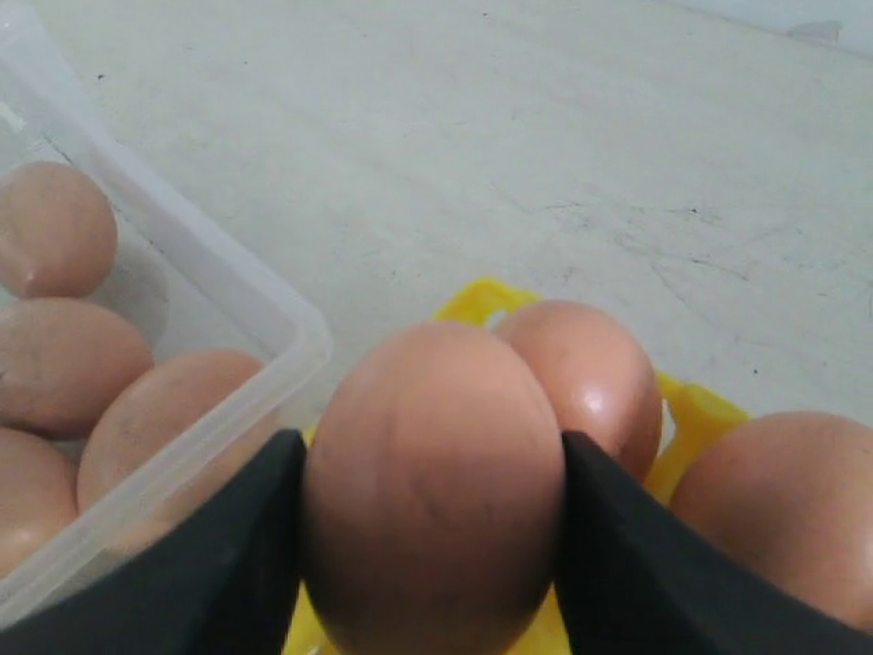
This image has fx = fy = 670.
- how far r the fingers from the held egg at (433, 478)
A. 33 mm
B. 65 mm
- A.
